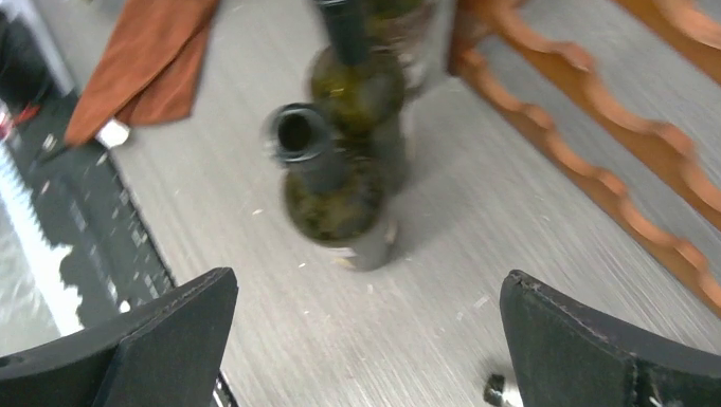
What's the camera-distance offset of the spot at pixel <528, 167> beyond the spot at pixel <327, 201>? Reply in plain English.
The range offset of the spot at pixel <528, 167> beyond the spot at pixel <327, 201> is 205 mm.
Report the point-to-point distance between the spot at pixel <601, 96> and the spot at pixel <528, 167>. Reply in plain English.
Going straight from the spot at pixel <601, 96> to the spot at pixel <528, 167> covers 137 mm.
Tell me how far into the scene the spot at pixel <53, 128> sits, measured from the camera. Reply in plain English.
The camera sees the spot at pixel <53, 128> at a depth of 556 mm.
